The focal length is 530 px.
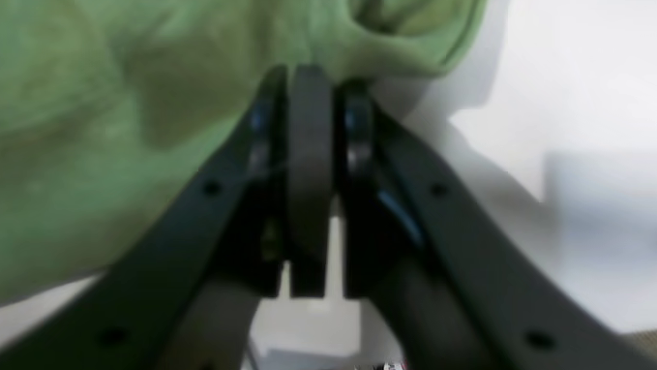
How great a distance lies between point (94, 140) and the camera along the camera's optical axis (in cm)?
14.7

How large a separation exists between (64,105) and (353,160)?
9.5 cm

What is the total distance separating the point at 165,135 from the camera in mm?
144

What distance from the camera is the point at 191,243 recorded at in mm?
73

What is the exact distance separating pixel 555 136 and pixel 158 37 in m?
0.101

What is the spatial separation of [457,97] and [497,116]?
1.1 centimetres

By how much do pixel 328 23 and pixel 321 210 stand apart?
0.165ft

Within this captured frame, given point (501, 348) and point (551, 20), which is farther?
point (551, 20)

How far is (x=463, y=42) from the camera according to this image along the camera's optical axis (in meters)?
0.118

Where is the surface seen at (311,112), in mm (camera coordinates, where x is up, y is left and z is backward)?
(13, 3, -93)

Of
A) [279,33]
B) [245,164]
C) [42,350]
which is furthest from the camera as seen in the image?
[279,33]

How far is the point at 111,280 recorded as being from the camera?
6.7 centimetres

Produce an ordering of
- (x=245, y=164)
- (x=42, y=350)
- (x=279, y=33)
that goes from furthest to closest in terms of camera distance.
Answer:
(x=279, y=33) > (x=245, y=164) > (x=42, y=350)

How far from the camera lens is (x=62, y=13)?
0.450 ft

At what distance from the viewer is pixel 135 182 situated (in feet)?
0.486

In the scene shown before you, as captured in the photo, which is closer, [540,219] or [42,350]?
[42,350]

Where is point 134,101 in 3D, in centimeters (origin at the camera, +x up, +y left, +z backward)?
(2.3, 5.3, -14.1)

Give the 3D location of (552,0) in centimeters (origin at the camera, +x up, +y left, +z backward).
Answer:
(4.2, -5.0, -11.7)

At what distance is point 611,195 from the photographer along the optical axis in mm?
126

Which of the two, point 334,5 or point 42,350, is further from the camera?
point 334,5

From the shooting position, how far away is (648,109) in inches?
4.65

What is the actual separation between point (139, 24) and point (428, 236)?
9.8 cm

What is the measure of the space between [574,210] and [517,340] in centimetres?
8.2
